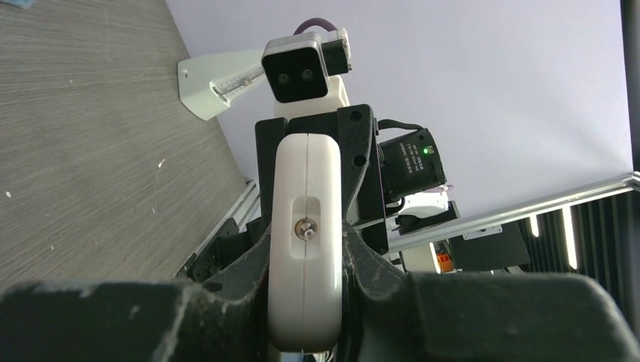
For pixel (583, 215) and pixel (327, 334), whose distance to the camera is larger?
pixel (583, 215)
For pixel (626, 247) and pixel (69, 109), whose distance to the camera is larger?
pixel (626, 247)
For pixel (117, 170) and pixel (512, 249), whose distance to the camera is larger?
pixel (512, 249)
i need the depth for pixel (73, 231)
[mm] A rough figure will do. Number only.
346
What's the straight distance from pixel (512, 249) over to pixel (327, 334) (mm)? A rough figure will do. Number only.
1099
What is the Euclidean distance between pixel (583, 215) and pixel (73, 231) (mm)? A rough figure will do. Number only.
4227
